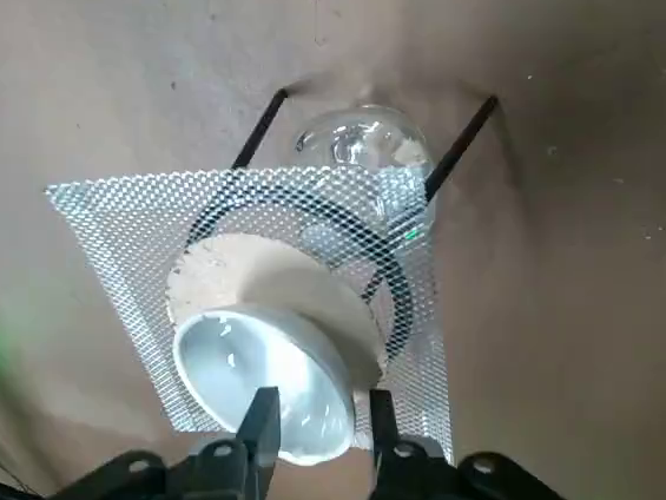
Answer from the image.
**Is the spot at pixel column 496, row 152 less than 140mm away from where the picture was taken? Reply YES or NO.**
NO

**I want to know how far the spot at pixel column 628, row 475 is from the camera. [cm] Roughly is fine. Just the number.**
33

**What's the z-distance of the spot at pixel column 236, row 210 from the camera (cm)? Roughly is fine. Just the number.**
14

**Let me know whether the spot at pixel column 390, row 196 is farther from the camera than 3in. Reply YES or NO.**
YES

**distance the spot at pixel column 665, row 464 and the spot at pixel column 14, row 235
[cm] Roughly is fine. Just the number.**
54

